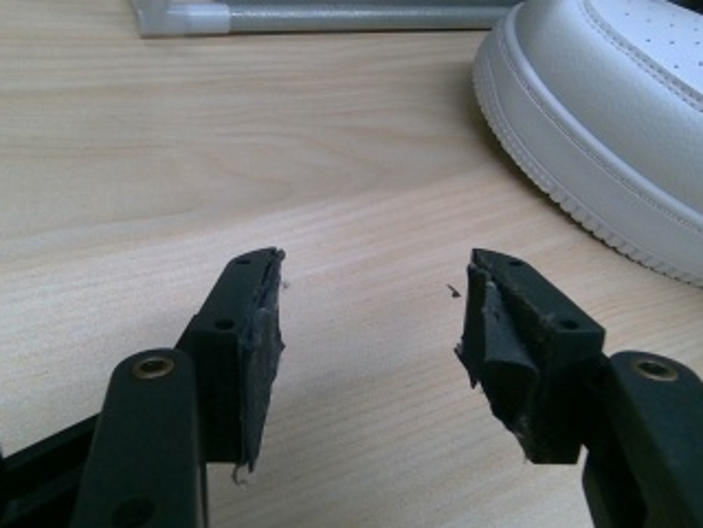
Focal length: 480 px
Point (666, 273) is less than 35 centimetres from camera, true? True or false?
True.
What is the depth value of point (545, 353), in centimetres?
7.7
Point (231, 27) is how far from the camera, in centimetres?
19.7
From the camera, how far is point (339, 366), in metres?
0.133
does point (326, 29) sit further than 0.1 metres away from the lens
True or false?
True.
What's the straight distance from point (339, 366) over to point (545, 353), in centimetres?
6.7
